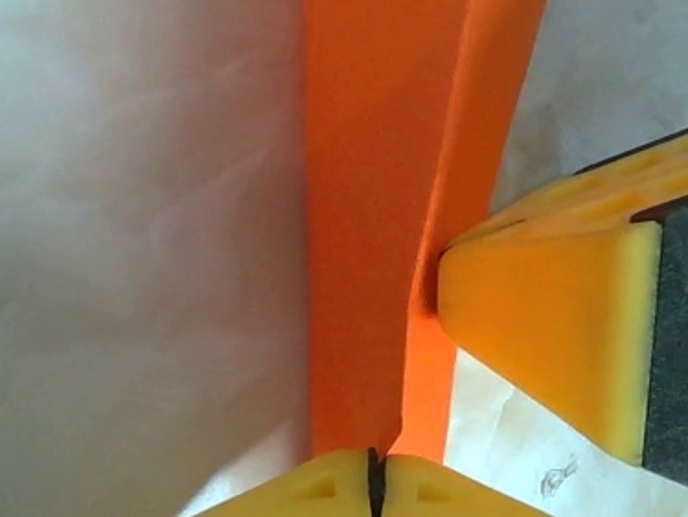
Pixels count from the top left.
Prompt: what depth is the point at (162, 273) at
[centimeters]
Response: I'd estimate 9.5 centimeters.

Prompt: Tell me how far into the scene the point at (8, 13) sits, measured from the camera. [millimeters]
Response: 80 millimeters.

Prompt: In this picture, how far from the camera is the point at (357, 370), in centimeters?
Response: It's about 11.0 centimeters away.

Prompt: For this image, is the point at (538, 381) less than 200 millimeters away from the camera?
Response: Yep

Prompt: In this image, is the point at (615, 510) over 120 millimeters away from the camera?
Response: Yep

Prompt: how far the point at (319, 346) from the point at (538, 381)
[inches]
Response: Somewhere around 1.3 inches.

